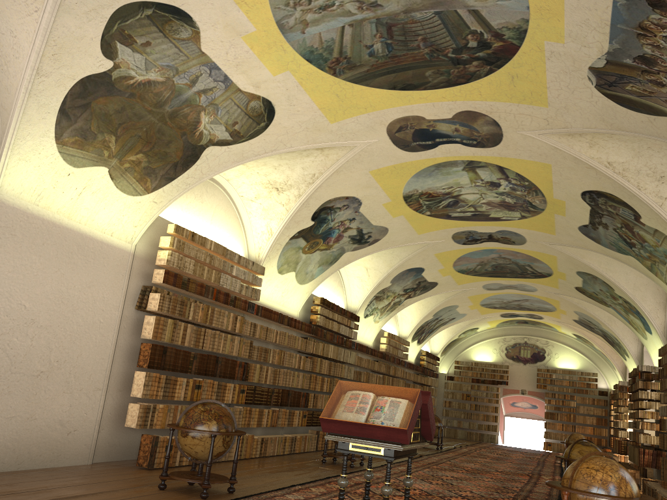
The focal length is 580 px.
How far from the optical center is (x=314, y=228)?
16.2 meters

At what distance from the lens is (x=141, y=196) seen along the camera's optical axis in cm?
1116

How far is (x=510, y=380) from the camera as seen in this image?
3660 cm

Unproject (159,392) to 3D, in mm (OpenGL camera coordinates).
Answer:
(-3461, -2620, -11514)

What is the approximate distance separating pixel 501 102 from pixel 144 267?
306 inches

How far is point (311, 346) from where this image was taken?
60.0ft

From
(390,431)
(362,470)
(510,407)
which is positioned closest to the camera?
(390,431)

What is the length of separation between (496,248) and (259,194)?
32.0 ft

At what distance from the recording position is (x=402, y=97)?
11.2 m

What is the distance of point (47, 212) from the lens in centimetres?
962

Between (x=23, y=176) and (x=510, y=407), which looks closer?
(x=23, y=176)

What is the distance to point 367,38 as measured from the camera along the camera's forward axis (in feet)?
31.0

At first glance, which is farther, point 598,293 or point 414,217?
point 598,293

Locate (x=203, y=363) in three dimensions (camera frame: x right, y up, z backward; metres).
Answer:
(-2.89, -2.27, -12.86)

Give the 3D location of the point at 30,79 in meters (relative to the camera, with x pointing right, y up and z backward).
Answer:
(-4.35, 2.62, -8.30)

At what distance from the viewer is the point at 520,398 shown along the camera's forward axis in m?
36.6

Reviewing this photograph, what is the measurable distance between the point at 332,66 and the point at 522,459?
20.0 m

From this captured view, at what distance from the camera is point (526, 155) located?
1265 centimetres

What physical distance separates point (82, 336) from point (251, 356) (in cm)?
521

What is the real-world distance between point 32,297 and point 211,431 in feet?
12.0

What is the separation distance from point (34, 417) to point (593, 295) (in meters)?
19.8

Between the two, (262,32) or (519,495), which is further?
(519,495)

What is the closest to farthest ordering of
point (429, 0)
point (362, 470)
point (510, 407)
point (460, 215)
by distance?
point (429, 0)
point (362, 470)
point (460, 215)
point (510, 407)
